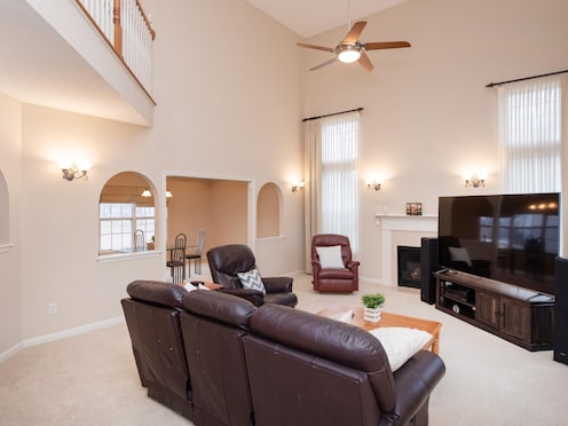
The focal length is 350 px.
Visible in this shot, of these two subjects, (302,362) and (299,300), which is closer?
(302,362)

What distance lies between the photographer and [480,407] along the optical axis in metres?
2.86

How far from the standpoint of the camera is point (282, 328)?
1.79m

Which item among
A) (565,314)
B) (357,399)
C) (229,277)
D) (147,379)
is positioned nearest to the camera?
(357,399)

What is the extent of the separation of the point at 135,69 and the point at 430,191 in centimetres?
519

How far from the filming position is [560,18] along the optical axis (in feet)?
17.1

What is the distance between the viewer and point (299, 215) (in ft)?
26.5

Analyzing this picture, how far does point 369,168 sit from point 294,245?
2.33 meters

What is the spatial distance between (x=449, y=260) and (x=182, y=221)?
270 inches

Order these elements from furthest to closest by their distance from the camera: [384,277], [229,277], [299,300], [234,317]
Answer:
[384,277]
[299,300]
[229,277]
[234,317]

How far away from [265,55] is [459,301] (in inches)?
224

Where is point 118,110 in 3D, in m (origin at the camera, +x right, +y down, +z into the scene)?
(-1.95, -1.20, 3.97)

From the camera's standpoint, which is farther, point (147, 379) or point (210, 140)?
point (210, 140)

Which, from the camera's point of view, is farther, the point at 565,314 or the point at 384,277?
the point at 384,277

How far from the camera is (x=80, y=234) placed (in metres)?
4.26

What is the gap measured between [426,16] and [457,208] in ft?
12.3

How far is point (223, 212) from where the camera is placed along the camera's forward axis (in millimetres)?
9836

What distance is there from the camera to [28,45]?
2.32m

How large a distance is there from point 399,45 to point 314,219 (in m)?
4.00

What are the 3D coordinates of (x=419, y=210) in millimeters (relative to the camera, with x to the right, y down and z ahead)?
(2454, -58, 6528)

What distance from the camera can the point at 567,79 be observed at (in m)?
5.02

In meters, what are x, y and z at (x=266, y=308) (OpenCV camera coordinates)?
(-0.10, 0.52, 1.93)

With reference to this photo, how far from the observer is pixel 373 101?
7074 millimetres
